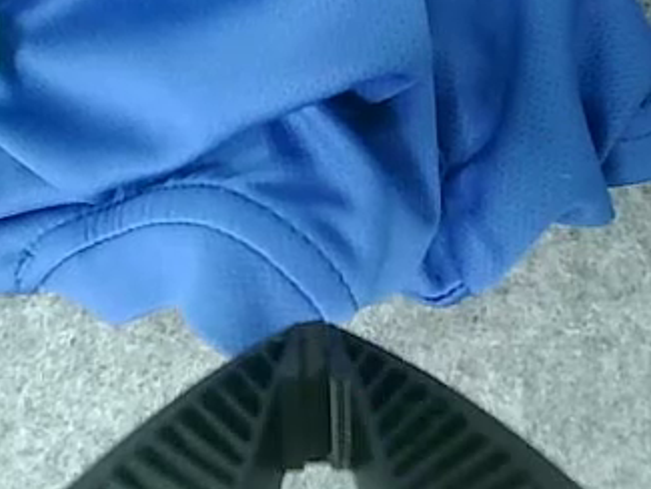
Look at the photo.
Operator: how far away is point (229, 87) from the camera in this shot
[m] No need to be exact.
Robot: approx. 0.16 meters
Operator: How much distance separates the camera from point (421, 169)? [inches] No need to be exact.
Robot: approx. 7 inches
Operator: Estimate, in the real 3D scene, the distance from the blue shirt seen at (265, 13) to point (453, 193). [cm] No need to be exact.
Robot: approx. 5 centimeters
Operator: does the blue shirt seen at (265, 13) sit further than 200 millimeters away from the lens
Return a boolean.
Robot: false
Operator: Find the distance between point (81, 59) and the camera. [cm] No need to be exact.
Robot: approx. 19 centimeters
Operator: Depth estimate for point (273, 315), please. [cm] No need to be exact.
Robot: approx. 16 centimeters
